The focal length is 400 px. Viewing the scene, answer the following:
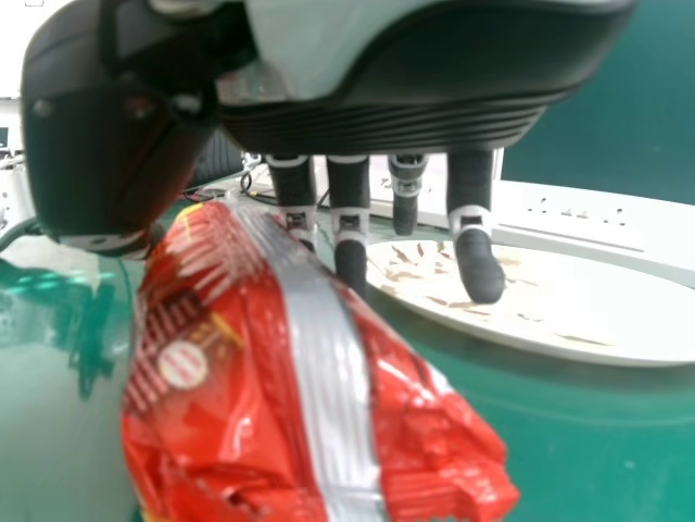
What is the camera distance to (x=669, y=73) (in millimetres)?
461

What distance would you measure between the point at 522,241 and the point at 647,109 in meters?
0.278

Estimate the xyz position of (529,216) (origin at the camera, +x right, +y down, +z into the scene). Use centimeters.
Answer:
(22.0, -5.5, 56.4)

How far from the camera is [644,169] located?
0.503 metres

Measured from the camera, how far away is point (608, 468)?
104 millimetres

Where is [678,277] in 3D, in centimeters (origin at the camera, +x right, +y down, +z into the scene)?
(34.8, 2.6, 39.5)

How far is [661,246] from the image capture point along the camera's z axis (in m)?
0.423

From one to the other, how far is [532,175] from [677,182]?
0.238 metres

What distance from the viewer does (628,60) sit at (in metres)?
0.508

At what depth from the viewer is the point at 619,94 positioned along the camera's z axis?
52.4 centimetres

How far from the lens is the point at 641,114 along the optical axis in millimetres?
502

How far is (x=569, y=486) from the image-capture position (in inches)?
3.85

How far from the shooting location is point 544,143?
62.6 centimetres

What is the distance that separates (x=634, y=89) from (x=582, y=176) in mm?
158

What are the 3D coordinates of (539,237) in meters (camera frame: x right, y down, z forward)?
(0.220, -0.024, 0.527)

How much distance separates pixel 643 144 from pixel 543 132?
171 mm
